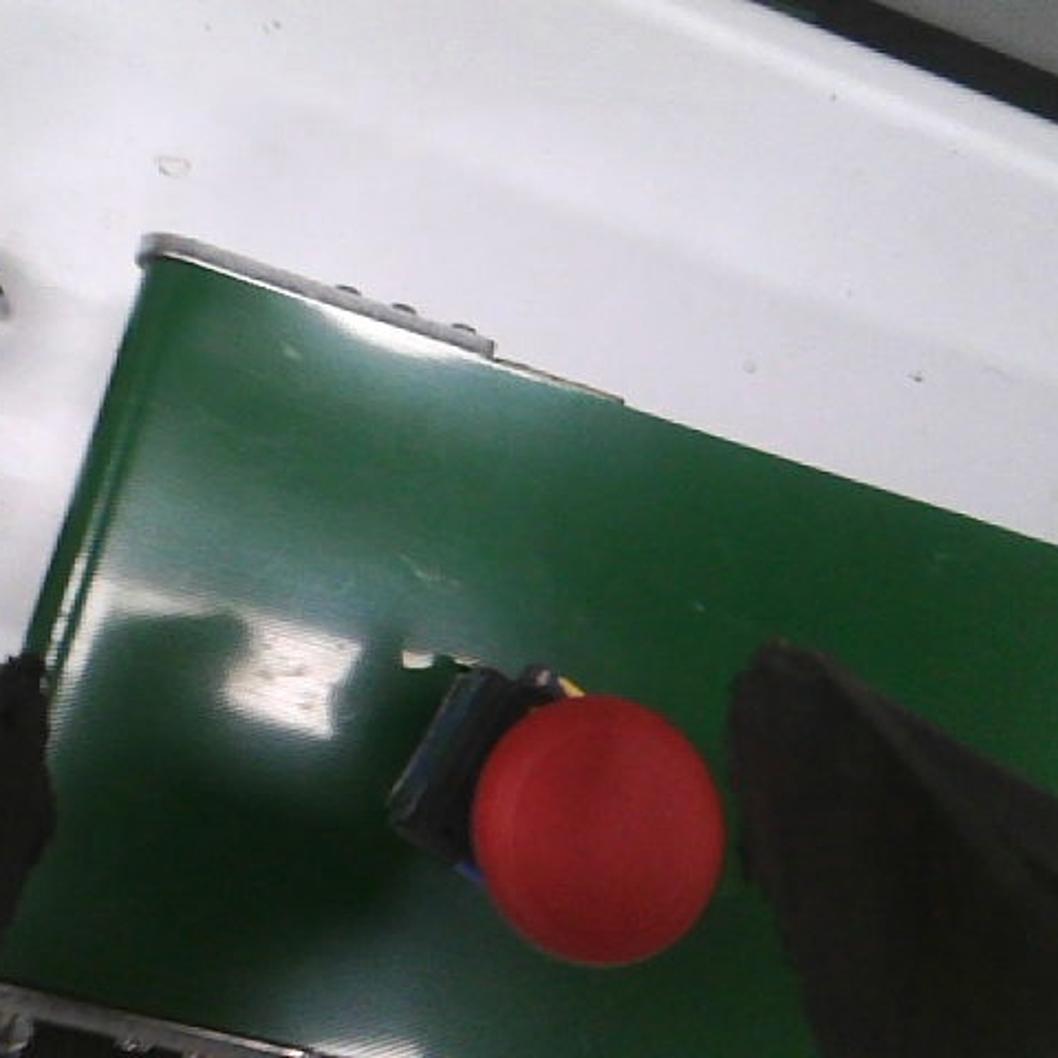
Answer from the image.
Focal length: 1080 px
How far should the jaws open to grab the red button located at (x=596, y=821)?
(A) 0.04 m
(B) 0.11 m
(C) 0.06 m
(D) 0.20 m
(A) 0.04 m

How far into the scene is the red button located at (x=596, y=821), counting from the camera?
(A) 0.08 m
(B) 0.16 m
(C) 0.34 m
(D) 0.71 m
(B) 0.16 m

